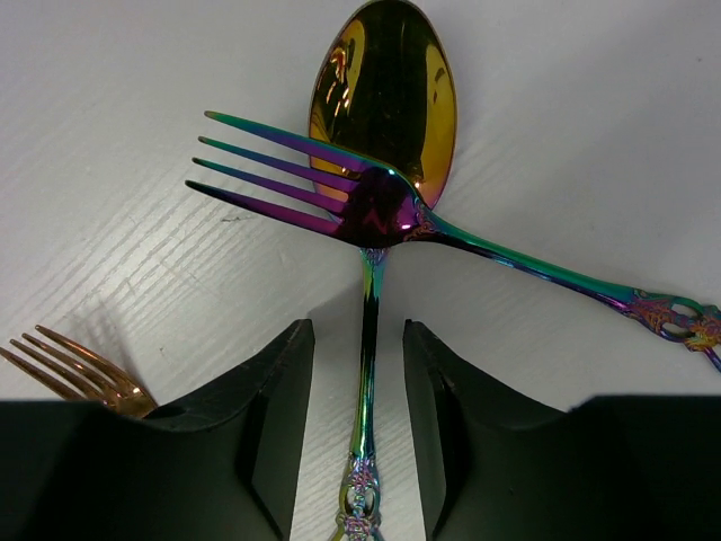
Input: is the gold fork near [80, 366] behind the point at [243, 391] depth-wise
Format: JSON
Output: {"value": true}
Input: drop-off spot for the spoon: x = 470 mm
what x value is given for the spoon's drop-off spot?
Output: 470 mm
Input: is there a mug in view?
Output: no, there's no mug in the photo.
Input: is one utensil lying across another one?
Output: yes, one is on top of another
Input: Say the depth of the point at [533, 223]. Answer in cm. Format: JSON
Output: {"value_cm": 14.5}
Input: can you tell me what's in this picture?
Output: a shiny rainbow-colored fork lies across a matching spoon on a pale surface, with a copper-gold fork at the lower left and dark gripper fingers at the bottom.
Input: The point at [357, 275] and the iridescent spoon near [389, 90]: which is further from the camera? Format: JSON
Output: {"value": "point at [357, 275]"}
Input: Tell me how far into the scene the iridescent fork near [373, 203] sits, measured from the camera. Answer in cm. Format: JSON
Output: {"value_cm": 13.2}
